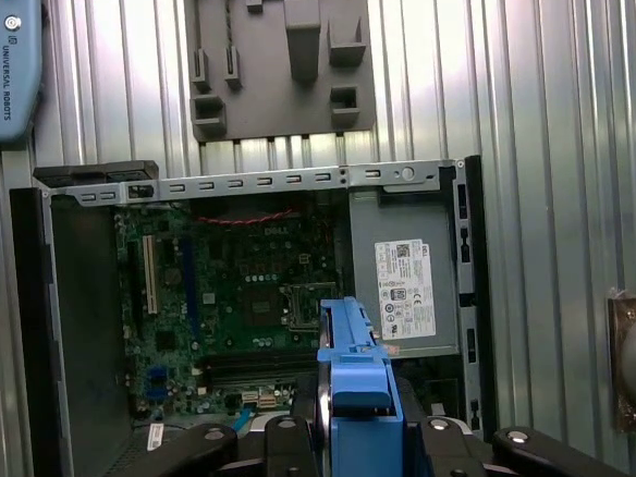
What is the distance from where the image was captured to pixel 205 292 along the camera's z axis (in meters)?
0.482

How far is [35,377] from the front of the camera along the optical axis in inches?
12.88

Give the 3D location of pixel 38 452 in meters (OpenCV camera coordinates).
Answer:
(-0.214, 0.164, 0.328)

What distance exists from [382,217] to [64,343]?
0.270 metres

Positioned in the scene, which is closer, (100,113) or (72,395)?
(72,395)

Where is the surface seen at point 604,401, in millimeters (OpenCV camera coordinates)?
(342, 194, 508)

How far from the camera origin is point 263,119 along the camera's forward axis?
1.610ft

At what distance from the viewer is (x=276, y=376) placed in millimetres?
481

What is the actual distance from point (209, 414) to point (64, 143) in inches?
13.97

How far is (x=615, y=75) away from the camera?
1.643ft

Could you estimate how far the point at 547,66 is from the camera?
0.500 m

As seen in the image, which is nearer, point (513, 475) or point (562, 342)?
point (513, 475)

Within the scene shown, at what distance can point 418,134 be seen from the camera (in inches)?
19.65

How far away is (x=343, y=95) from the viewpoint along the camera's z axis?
18.29 inches

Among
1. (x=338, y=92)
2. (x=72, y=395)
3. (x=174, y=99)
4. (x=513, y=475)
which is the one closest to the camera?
(x=513, y=475)

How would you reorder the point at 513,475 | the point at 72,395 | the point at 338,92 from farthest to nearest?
1. the point at 338,92
2. the point at 72,395
3. the point at 513,475

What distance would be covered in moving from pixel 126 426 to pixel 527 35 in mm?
642

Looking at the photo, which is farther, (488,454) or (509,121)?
(509,121)

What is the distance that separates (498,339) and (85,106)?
0.555m

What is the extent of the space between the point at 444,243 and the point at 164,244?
0.984ft

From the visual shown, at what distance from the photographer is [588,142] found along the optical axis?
50.2 cm

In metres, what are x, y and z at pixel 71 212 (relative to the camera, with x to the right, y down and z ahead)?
(-0.214, -0.022, 0.371)

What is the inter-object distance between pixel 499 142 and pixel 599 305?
227mm
